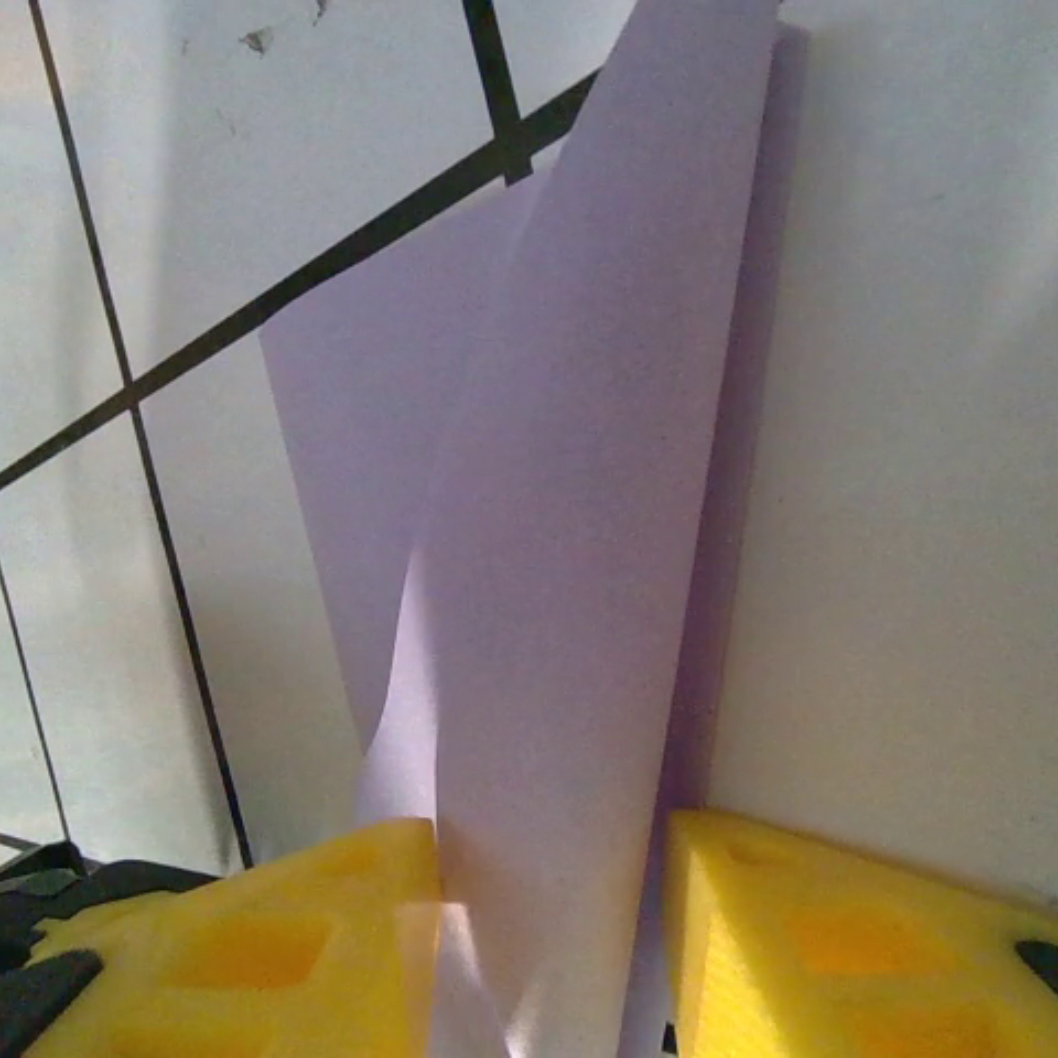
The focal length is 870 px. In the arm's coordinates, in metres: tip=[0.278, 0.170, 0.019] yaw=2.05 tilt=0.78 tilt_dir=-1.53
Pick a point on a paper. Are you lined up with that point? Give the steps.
Paper: at (497, 395)
Going straight down, the gripper lands at: (547, 859)
Error right in the picture ≈ -0.006 m
Error up in the picture ≈ 0.049 m
Picture right, in the arm's axes = (cos(yaw), sin(yaw)) = (cos(2.05), sin(2.05)) = (-0.461, 0.887)
Picture up, in the arm's axes = (-sin(yaw), cos(yaw)) = (-0.887, -0.461)
Move = error right × picture right + error up × picture up = -0.006 × (-0.461, 0.887) + 0.049 × (-0.887, -0.461) = (-0.041, -0.028) m
New position = tip + move = (0.278, 0.170) + (-0.041, -0.028) = (0.237, 0.142) m
Distance to move = √((-0.041)² + (-0.028)²) = 0.050 m
Lined up (within 0.02 m)? 0.050 ≥ 0.02, so no
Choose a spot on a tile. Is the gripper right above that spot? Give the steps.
Tile: at (247, 131)
Going straight down, the gripper lands at: (547, 859)
Error right in the picture ≈ -0.057 m
Error up in the picture ≈ 0.087 m
Picture right, in the arm's axes = (cos(yaw), sin(yaw)) = (cos(2.05), sin(2.05)) = (-0.461, 0.887)
Picture up, in the arm's axes = (-sin(yaw), cos(yaw)) = (-0.887, -0.461)
Move = error right × picture right + error up × picture up = -0.057 × (-0.461, 0.887) + 0.087 × (-0.887, -0.461) = (-0.051, -0.091) m
New position = tip + move = (0.278, 0.170) + (-0.051, -0.091) = (0.227, 0.079) m
Distance to move = √((-0.051)² + (-0.091)²) = 0.104 m
Lined up (within 0.02 m)? 0.104 ≥ 0.02, so no
